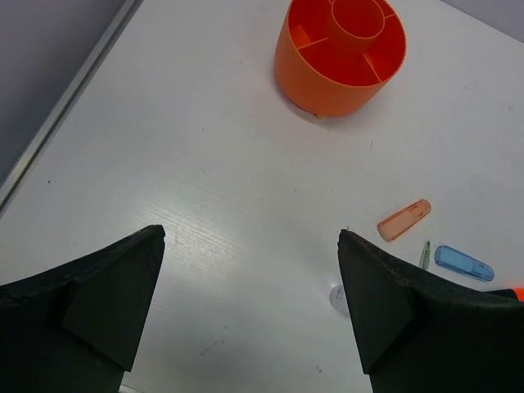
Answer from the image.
How far is the green pen located at (424, 259) from the end effector fingertips, in inches?
Answer: approximately 13.9 inches
Tell me whether the jaws would still fall short of the orange-capped highlighter located at (404, 219) once pushed 10 inches along their axis. (yes/no)
Answer: no
You're trying to reach the orange-capped highlighter located at (404, 219). Move left or right?
Answer: right
